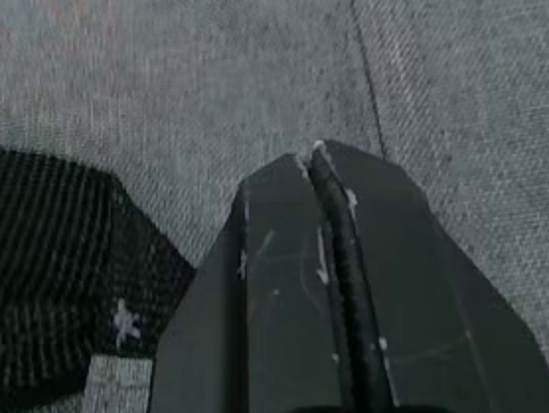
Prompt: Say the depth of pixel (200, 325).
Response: about 6.8 centimetres

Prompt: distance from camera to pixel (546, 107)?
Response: about 10.6 centimetres

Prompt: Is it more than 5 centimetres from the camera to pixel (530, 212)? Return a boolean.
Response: true

